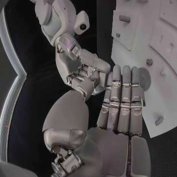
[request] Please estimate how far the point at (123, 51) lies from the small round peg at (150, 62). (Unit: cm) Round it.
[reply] 14
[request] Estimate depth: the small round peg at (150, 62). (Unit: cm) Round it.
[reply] 11
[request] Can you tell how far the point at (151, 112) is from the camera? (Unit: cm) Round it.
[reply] 13
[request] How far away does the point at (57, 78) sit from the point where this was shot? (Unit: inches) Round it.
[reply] 43
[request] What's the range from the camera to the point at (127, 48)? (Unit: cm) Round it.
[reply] 21
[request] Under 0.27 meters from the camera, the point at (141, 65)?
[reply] Yes.
